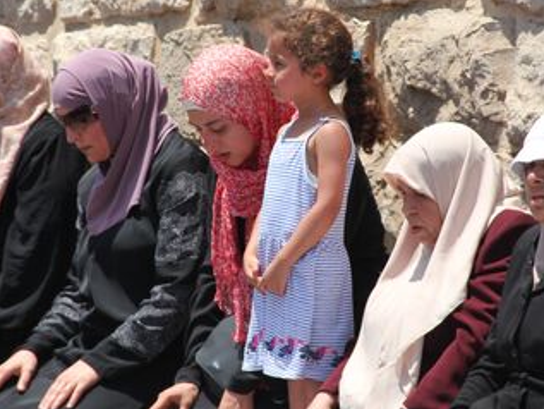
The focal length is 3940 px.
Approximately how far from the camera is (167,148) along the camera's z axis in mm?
13274

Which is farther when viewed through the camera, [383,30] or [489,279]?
[383,30]

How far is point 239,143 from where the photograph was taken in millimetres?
12477

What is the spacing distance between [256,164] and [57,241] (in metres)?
1.54

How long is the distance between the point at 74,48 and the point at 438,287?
175 inches

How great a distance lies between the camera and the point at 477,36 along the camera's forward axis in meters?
12.4

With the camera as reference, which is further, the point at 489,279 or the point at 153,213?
the point at 153,213

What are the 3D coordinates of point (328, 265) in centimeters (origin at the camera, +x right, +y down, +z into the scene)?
(17, 18, 1185)

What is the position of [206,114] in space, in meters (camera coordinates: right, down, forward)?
(-0.21, -0.28, 12.45)

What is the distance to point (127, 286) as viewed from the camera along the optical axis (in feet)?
43.2

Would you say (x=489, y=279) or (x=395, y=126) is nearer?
(x=489, y=279)

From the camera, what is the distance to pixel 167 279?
12860mm

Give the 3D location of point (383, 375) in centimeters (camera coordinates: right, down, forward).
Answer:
(32, 48, 1115)

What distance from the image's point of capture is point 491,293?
1098 centimetres

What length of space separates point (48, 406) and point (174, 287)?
0.57m

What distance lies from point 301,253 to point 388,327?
627 millimetres

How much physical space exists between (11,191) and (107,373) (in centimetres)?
152

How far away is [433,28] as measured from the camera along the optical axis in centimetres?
1270

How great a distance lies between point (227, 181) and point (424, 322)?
1.56 m

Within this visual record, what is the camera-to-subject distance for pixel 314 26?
39.2ft

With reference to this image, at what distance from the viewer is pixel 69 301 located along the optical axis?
44.4 feet
